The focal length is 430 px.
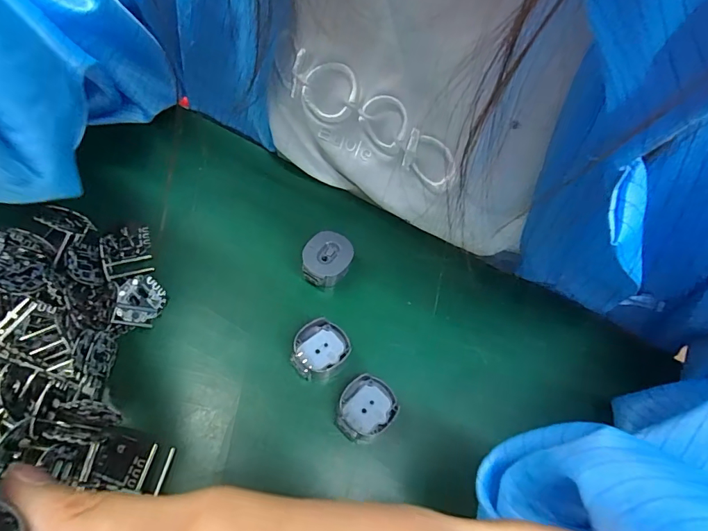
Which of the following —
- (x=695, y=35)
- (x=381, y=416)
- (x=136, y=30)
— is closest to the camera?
(x=695, y=35)

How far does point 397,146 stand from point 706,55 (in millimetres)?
133

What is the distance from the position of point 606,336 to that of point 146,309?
9.46 inches

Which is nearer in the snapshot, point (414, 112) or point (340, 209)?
point (414, 112)

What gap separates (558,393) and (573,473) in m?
0.121

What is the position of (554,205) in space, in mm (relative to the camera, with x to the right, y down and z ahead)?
(80, -24, 179)

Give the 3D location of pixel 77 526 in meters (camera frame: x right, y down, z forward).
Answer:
(-0.055, 0.051, 0.083)

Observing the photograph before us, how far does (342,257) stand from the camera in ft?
0.759

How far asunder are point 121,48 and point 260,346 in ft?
0.598

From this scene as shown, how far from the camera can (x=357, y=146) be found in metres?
0.225

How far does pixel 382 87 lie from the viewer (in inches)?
7.73

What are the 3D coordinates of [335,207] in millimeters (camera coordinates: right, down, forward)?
(-12, -36, 263)

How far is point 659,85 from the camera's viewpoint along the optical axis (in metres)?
0.094

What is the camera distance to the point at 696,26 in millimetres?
79

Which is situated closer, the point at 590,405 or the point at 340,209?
the point at 590,405

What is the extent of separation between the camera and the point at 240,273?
234 mm

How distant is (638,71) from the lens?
0.325 ft

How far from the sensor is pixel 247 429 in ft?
0.669

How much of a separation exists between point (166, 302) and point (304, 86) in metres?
0.130

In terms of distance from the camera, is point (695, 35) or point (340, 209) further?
point (340, 209)

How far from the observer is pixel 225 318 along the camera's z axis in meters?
0.220

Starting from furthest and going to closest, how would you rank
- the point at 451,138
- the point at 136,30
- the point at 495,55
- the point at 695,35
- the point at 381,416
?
the point at 136,30 > the point at 381,416 > the point at 451,138 > the point at 495,55 > the point at 695,35

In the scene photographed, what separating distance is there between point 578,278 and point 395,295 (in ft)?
0.286
